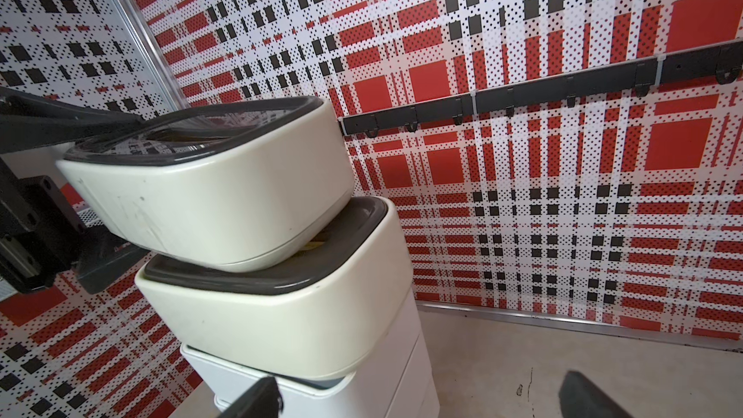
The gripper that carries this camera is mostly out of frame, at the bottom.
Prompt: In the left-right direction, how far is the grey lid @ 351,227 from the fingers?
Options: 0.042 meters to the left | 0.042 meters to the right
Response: 0.042 meters to the left

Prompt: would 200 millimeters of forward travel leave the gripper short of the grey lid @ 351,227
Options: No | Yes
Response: No

